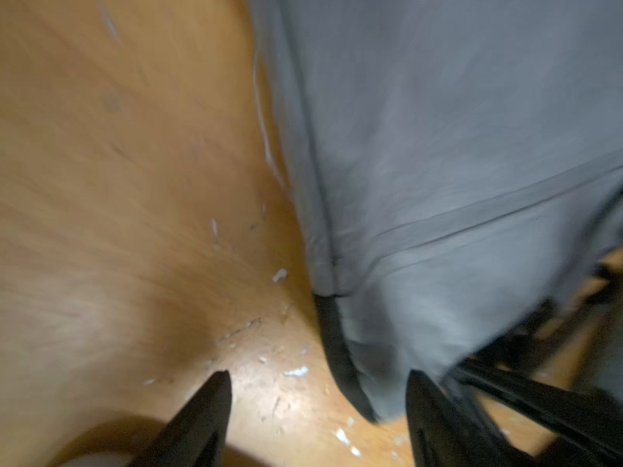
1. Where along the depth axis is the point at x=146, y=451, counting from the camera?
roughly 6.2 cm
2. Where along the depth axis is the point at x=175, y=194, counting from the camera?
roughly 9.5 cm
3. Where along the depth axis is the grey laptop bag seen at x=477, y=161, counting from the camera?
roughly 12.2 cm
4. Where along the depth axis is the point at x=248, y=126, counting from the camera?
roughly 10.3 cm
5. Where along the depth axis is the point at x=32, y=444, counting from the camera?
roughly 8.9 cm
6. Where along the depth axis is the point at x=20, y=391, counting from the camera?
roughly 8.5 cm
